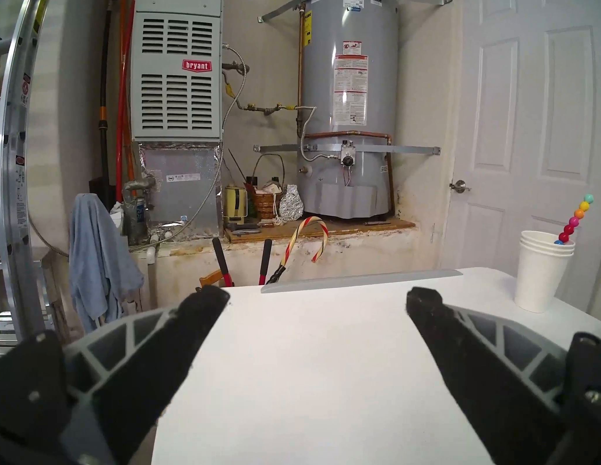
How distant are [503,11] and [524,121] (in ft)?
1.834

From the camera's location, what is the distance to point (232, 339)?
349mm

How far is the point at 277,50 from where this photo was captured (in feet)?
6.035

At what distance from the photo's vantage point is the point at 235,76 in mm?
1796

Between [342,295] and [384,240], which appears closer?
[342,295]

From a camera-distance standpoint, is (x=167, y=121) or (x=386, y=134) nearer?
(x=167, y=121)

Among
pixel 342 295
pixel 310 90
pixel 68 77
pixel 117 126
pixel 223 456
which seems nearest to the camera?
pixel 223 456

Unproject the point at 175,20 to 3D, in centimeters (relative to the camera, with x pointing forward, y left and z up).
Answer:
(99.5, 50.3, 83.6)

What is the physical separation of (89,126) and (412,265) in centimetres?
196.8

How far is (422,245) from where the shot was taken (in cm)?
169.2

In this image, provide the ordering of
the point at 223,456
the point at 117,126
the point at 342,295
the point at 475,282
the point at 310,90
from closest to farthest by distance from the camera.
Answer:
1. the point at 223,456
2. the point at 342,295
3. the point at 475,282
4. the point at 117,126
5. the point at 310,90

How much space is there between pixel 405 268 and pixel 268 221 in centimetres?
90.7

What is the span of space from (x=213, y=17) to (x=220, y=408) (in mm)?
1335

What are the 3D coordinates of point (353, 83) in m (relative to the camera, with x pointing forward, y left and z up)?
(1.479, -0.288, 0.819)

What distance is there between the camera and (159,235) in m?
1.354

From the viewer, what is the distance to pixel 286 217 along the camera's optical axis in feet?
5.617

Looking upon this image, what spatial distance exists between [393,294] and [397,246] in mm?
1268

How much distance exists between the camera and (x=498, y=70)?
3.746 ft

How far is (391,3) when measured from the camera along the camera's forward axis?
142.6 cm

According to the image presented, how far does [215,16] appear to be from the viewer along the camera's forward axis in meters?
1.039

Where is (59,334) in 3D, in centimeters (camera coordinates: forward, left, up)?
(97.1, 94.1, -39.7)

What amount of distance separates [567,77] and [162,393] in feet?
4.925

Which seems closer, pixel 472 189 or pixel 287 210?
pixel 472 189
